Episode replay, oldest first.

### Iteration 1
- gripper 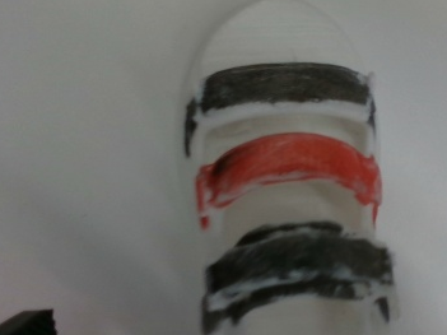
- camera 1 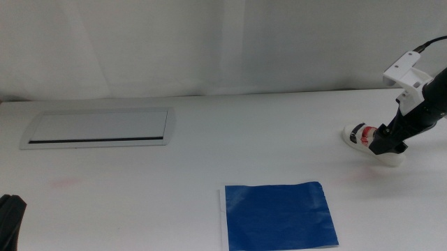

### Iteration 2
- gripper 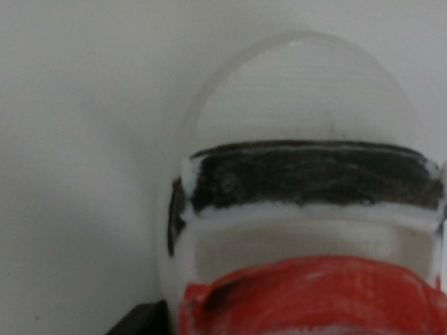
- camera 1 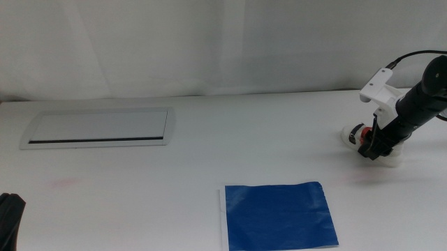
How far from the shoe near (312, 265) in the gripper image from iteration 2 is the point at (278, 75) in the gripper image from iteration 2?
0.035 meters.

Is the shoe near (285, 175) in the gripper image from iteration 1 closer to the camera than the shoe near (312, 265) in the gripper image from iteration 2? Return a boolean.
False

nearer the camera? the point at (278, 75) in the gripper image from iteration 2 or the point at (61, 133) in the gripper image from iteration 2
The point at (278, 75) in the gripper image from iteration 2.

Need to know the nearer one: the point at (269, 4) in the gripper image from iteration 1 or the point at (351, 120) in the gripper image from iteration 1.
The point at (351, 120) in the gripper image from iteration 1.

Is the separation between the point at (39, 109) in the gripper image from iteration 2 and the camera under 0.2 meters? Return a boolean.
True

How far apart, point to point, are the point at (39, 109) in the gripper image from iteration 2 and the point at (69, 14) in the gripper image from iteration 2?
0.021 meters.

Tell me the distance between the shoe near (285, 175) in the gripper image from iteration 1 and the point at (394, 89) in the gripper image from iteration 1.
0.065 meters.

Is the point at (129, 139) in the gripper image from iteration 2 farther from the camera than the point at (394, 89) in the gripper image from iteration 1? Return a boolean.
False

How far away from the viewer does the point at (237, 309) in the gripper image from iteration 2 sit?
0.083 meters.

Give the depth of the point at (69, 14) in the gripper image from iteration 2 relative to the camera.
0.130 meters.

